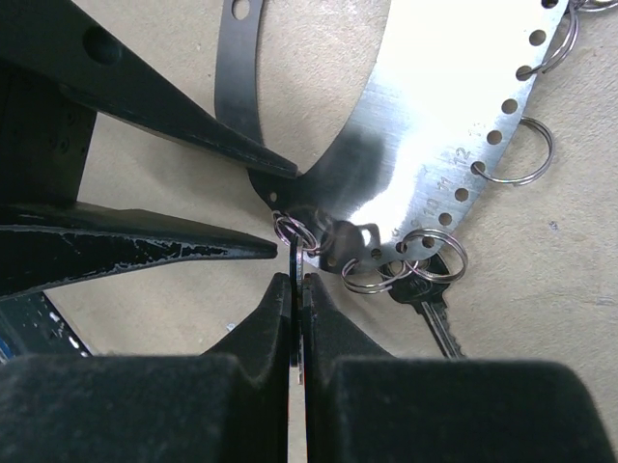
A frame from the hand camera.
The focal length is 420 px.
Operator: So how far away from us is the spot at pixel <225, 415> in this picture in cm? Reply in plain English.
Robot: Looks like 3.3 centimetres.
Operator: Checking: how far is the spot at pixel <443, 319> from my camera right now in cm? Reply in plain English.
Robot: About 15.3 centimetres.
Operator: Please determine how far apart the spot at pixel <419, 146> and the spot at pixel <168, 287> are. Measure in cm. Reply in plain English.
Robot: 13.9 centimetres
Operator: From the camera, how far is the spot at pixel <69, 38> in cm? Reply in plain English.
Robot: Looks like 9.1 centimetres.
